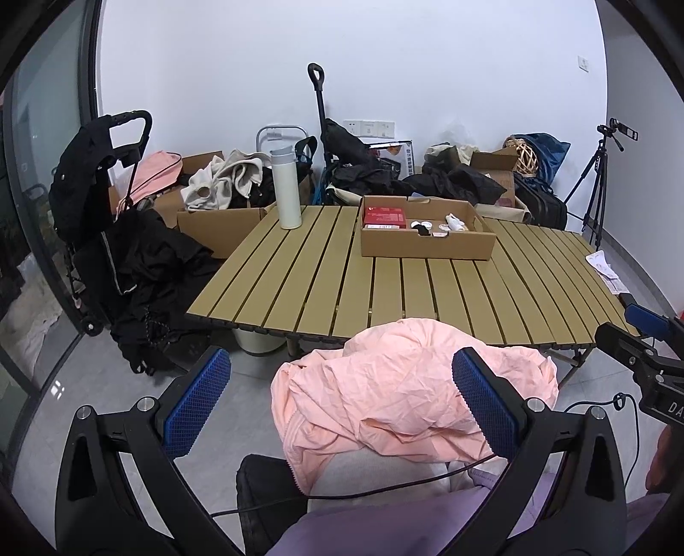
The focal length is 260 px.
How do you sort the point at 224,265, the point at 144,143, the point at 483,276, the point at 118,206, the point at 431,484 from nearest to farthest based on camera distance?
the point at 431,484 → the point at 483,276 → the point at 224,265 → the point at 144,143 → the point at 118,206

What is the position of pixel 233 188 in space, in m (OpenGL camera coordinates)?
(-0.388, 0.306, -0.875)

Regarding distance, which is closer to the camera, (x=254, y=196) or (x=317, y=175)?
(x=254, y=196)

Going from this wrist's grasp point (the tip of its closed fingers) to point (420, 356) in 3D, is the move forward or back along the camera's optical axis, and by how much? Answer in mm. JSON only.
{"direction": "forward", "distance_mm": 121}

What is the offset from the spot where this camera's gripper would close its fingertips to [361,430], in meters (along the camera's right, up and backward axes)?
(0.021, -0.119, -0.092)

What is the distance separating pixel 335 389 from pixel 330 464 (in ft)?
0.311

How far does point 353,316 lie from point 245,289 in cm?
22.9

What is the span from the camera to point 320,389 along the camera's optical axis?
0.262 metres

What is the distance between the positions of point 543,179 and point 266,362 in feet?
4.933

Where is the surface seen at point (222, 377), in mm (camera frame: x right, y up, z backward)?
(-51, -46, -100)

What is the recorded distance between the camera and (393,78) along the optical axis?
0.990m

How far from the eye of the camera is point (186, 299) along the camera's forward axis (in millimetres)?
756

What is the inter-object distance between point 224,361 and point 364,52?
1.380 m

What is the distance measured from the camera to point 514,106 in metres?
0.907

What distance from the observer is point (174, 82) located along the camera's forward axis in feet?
3.470

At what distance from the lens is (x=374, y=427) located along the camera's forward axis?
225 millimetres

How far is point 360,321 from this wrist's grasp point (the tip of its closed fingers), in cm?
30.5

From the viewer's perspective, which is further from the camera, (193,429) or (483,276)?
(483,276)

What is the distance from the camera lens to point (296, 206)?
691mm

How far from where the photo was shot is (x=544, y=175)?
917mm

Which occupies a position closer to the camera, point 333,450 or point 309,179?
point 333,450

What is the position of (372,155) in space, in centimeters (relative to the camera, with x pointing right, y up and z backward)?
(13.9, 50.1, -105.0)

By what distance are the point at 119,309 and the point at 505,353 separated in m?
1.037

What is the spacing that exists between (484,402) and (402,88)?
1337mm

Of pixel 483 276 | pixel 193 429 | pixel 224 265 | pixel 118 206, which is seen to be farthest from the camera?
pixel 118 206

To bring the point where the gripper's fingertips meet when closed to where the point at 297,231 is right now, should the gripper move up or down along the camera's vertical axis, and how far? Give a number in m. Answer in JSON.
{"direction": "up", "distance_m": 0.147}

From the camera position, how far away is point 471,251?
21.55 inches
